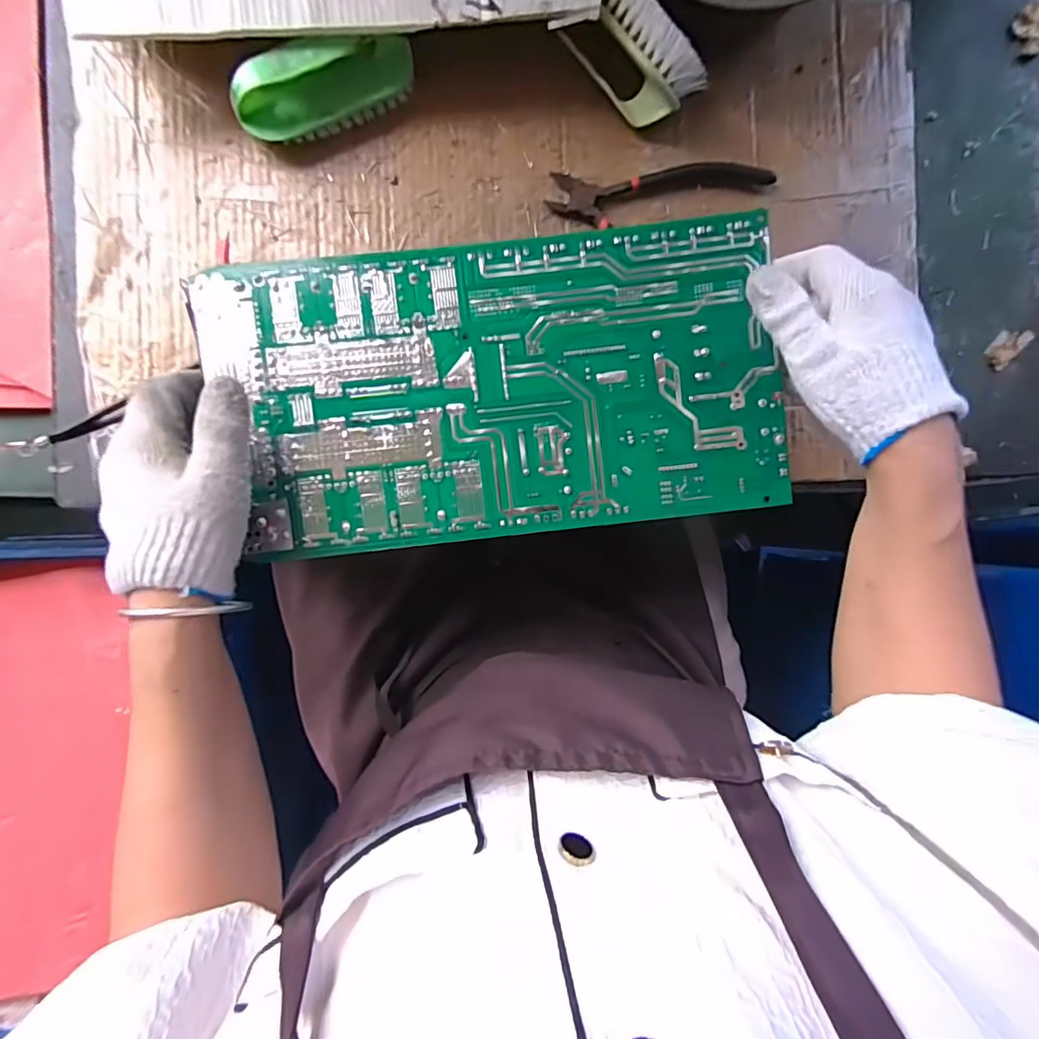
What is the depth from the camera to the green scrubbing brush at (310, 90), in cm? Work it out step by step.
Edge pixels: (230, 103), (413, 70)
True size across the view ≈ 12.6 cm
Size in the image = sqrt((413 - 230)^2 + (103 - 70)^2) = 186 px
Focal length ≈ 530 px
Depth = focal length * true size / size in the image = 530 * 12.6 / 186 = 35.9 cm
